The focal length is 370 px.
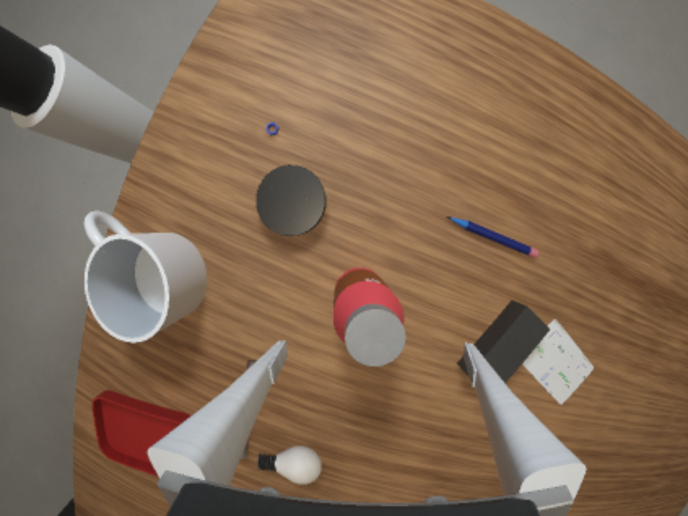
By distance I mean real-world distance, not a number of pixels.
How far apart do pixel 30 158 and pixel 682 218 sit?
5.369ft

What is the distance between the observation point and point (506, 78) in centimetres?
29.6

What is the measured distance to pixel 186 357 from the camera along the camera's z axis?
12.36 inches

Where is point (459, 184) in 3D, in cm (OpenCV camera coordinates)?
(9.8, -6.2, 30.4)

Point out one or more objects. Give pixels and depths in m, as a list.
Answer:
- mug (137, 279): 0.303 m
- bottle (371, 323): 0.182 m
- card (558, 363): 0.320 m
- bulb (293, 464): 0.290 m
- tray (132, 428): 0.317 m
- cylinder (290, 201): 0.282 m

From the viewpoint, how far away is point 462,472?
32.9 cm

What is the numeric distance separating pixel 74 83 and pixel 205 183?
0.202 m

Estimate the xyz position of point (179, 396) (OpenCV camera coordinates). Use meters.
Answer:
(-0.158, 0.131, 0.317)

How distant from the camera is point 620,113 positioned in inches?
11.80

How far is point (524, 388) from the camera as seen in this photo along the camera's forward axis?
0.322 meters

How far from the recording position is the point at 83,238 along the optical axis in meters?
0.965

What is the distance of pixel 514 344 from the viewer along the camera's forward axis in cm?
28.6

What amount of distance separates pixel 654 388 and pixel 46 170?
1556 mm

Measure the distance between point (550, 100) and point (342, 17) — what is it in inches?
8.51

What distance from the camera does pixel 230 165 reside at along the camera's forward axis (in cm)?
30.0
